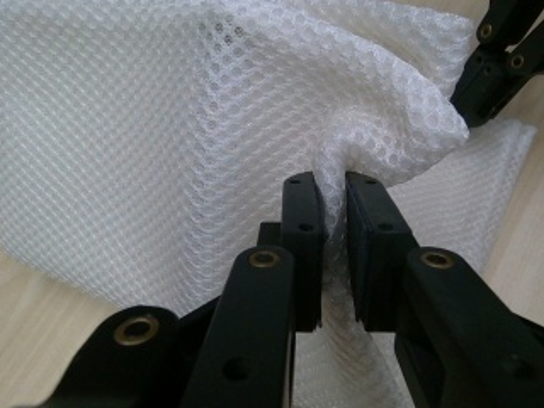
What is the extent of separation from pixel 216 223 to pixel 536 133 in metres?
0.173

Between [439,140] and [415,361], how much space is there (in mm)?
56

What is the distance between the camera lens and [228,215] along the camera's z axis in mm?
125

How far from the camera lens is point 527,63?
0.137 meters

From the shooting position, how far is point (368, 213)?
0.084m

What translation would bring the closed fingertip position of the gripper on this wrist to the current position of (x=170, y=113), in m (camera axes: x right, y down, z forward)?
(-0.052, -0.037, 0.012)

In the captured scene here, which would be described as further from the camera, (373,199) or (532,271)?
(532,271)

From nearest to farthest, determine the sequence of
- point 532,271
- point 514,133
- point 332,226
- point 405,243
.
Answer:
point 405,243
point 332,226
point 532,271
point 514,133

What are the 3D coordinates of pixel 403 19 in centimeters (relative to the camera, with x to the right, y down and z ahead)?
(3.7, -5.1, 9.9)

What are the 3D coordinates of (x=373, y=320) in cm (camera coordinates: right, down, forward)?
(2.3, 2.6, 8.2)

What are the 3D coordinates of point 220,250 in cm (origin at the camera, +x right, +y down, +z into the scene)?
(-1.8, 1.6, 13.1)

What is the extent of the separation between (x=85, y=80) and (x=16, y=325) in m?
0.128

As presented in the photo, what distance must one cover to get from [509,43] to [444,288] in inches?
5.84

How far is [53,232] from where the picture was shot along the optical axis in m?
0.171

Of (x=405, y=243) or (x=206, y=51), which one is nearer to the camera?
(x=405, y=243)

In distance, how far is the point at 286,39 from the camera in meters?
0.101

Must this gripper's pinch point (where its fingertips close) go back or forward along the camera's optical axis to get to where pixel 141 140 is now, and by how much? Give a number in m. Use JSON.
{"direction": "forward", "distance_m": 0.025}

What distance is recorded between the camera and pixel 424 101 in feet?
0.304

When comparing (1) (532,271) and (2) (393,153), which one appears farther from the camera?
(1) (532,271)

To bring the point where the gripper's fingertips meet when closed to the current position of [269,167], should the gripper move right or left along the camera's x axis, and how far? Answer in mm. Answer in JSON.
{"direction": "left", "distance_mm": 20}

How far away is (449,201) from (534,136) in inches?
2.48

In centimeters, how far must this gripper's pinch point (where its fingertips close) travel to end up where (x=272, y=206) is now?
2.3

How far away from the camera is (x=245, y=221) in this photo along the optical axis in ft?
0.414

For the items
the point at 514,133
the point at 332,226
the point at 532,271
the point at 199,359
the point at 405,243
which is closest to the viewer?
the point at 199,359

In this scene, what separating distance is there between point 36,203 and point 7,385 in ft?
0.281

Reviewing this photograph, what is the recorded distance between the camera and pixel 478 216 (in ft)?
0.553

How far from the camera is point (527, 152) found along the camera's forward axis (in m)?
0.178
